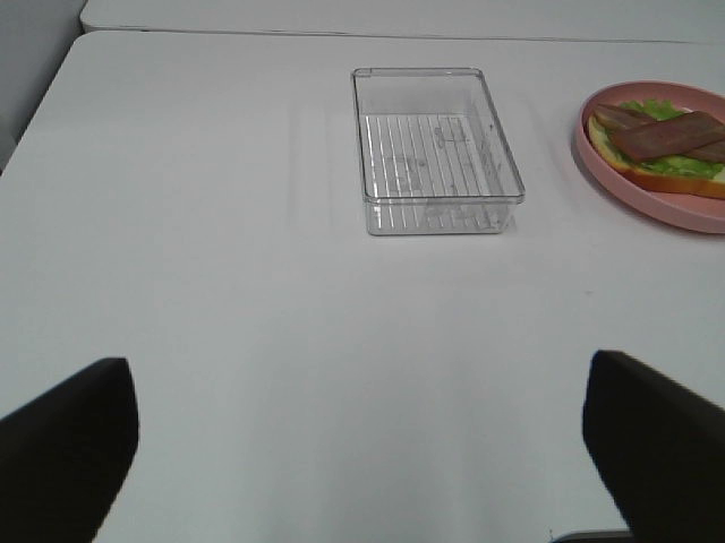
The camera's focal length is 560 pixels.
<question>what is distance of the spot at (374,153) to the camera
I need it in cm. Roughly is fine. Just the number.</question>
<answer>55</answer>
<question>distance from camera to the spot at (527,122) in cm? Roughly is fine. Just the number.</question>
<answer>60</answer>
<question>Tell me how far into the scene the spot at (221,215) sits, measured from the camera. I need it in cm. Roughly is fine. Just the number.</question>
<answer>49</answer>
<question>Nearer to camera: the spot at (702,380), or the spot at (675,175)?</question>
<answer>spot at (702,380)</answer>
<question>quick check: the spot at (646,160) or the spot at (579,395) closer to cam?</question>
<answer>spot at (579,395)</answer>
